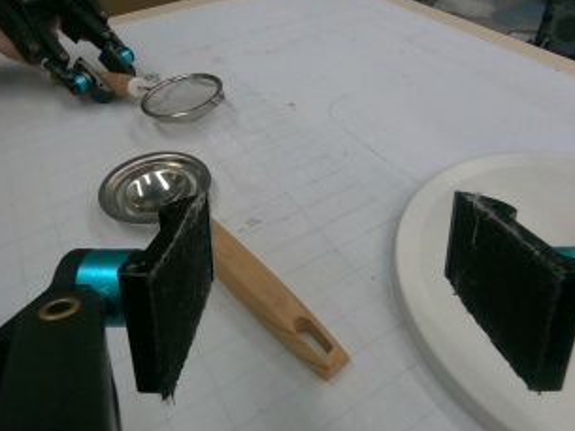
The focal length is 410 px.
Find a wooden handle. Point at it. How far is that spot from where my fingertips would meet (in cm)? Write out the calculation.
Where the fingertips would meet: at (321, 230), depth ≈ 11.2 cm
Wooden handle: at (266, 298), depth ≈ 20.4 cm
Forward = object depth − fingertip depth = 20.4 − 11.2 = 9.2 cm
Right of the fingertips ≈ -2.0 cm
Down from the fingertips ≈ 3.9 cm
Straight-line distance = √(forward² + right² + down²) = √(9.2² + (-2.0)² + 3.9²) = 10.2 cm
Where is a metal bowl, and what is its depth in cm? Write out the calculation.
Location: (159, 177)
Edges: (105, 214), (193, 158)
Apparent size = √((193 − 105)² + (214 − 158)²) = 104 px
Actual size ≈ 7.1 cm
Distance from the camera = focal length × actual size ÷ apparent size = 410 × 7.1 ÷ 104 = 28.0 cm
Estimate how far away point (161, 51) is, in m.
0.466
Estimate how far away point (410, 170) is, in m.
0.294
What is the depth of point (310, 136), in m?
0.331
